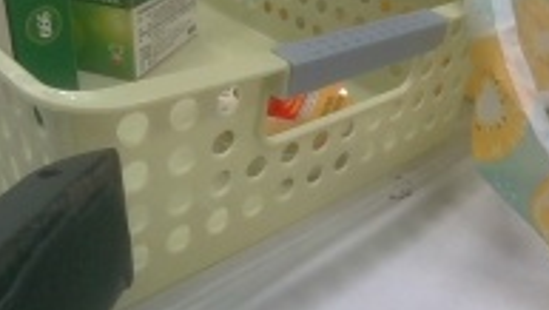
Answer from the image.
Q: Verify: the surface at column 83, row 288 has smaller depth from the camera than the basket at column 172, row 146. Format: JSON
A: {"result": true}
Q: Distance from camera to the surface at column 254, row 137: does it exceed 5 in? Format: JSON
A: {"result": true}
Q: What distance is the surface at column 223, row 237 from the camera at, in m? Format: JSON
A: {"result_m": 0.219}
